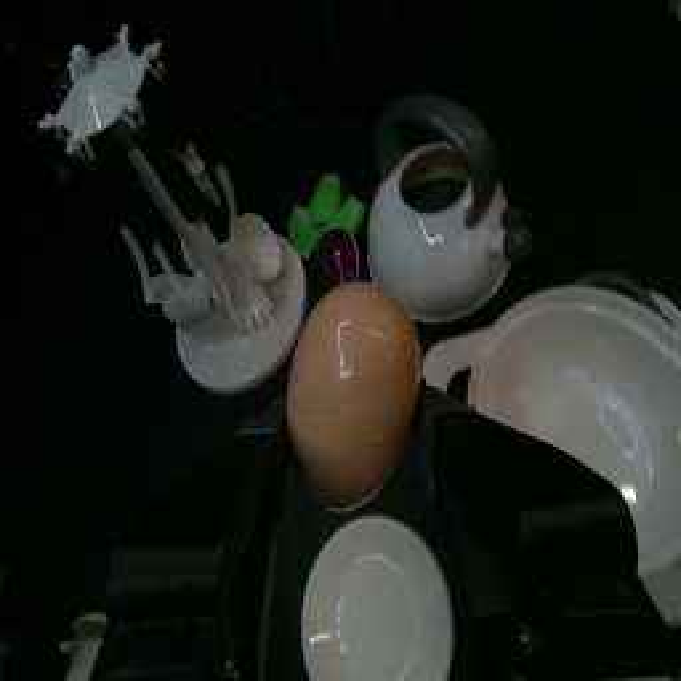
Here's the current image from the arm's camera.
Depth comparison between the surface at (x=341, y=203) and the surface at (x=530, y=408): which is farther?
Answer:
surface at (x=341, y=203)
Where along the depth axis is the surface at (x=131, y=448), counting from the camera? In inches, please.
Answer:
14.6
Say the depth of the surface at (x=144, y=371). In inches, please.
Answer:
15.7
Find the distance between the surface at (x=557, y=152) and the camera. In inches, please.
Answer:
14.0
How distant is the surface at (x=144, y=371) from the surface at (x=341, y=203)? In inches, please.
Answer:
8.8
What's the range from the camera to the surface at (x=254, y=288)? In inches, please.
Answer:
13.8
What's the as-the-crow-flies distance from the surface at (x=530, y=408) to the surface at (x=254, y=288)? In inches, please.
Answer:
8.7
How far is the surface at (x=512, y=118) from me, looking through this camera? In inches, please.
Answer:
15.1
